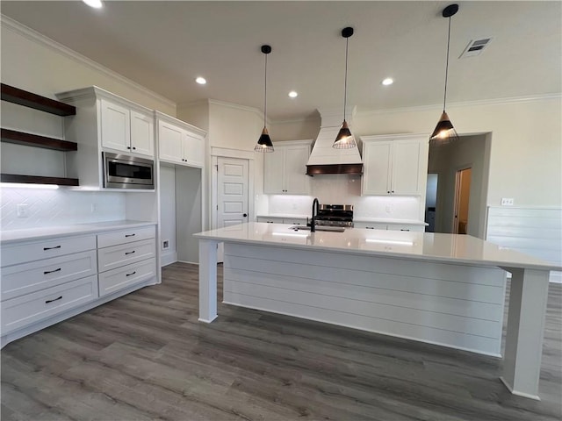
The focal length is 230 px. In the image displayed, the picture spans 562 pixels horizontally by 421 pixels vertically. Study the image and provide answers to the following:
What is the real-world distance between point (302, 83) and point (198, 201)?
8.65 feet

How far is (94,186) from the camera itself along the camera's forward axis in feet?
8.75

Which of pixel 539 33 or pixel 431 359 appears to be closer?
pixel 431 359

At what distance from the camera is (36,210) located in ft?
8.35

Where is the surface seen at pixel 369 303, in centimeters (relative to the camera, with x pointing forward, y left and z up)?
(228, -86, -91)

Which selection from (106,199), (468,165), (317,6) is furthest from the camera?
(468,165)

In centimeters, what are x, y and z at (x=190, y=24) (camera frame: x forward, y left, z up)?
(230, 89, 183)

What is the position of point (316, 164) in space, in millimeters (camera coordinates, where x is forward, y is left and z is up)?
(4516, -690, 894)

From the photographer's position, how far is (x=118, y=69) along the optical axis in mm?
3184

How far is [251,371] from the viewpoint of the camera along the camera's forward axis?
1770 millimetres

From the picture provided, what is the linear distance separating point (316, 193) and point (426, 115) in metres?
2.46

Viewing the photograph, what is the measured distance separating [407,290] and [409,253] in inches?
26.5

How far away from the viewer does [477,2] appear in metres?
1.97

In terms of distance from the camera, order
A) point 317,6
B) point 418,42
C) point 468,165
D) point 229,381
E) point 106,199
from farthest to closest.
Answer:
1. point 468,165
2. point 106,199
3. point 418,42
4. point 317,6
5. point 229,381

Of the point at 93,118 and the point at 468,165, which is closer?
the point at 93,118

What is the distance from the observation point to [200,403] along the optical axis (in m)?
1.49

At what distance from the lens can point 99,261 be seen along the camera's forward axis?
266 centimetres

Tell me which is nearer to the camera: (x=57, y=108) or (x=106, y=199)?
(x=57, y=108)

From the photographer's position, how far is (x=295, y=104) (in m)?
4.31

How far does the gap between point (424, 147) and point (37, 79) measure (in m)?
5.42

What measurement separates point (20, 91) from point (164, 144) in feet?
4.72

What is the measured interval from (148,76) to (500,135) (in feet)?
18.7

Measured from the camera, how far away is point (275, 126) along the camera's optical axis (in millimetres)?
5262
